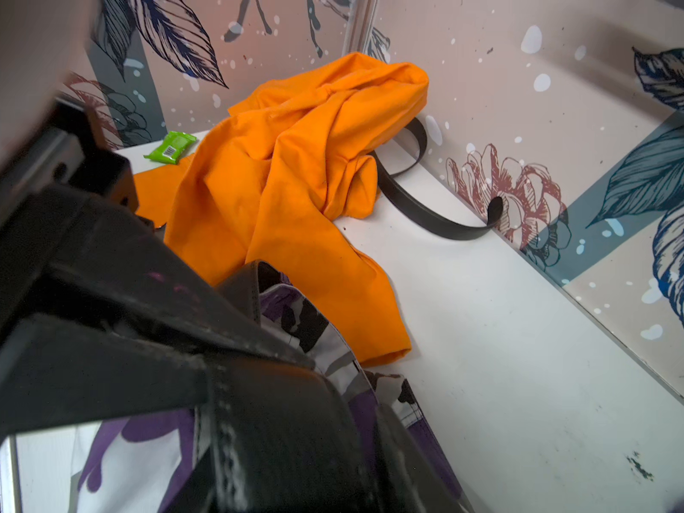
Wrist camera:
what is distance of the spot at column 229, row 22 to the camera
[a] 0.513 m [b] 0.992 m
a
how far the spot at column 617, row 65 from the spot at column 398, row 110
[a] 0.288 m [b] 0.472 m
a
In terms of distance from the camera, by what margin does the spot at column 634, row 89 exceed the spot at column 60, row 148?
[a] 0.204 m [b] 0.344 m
b
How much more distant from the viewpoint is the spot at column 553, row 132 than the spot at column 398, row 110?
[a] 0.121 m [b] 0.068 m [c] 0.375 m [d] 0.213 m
b
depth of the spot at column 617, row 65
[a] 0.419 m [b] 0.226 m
a
